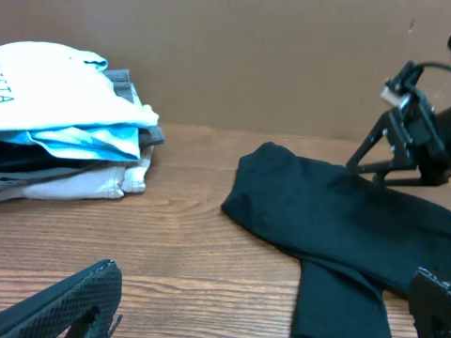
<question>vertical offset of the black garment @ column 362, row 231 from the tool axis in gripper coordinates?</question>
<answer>6.5 inches down</answer>
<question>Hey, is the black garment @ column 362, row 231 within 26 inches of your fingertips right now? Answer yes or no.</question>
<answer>yes</answer>
